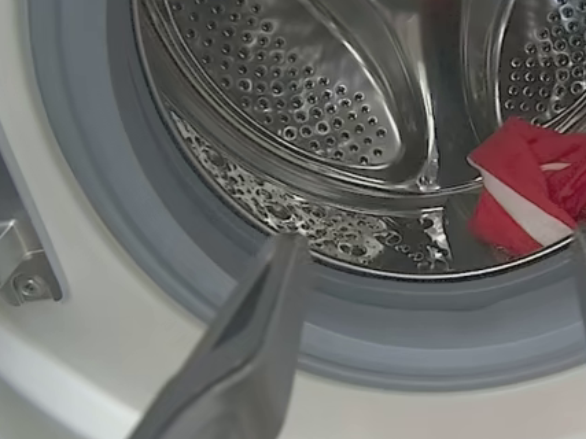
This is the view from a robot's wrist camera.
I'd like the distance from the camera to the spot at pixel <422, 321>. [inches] 13.3 inches.
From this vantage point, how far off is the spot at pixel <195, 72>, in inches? 22.8 inches.
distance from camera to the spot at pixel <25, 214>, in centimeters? 28.6 centimeters.
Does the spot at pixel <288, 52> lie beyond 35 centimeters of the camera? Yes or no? Yes.
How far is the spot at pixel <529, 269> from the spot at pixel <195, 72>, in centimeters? 34.0 centimeters.
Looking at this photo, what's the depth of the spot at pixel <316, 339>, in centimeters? 32.2 centimeters.
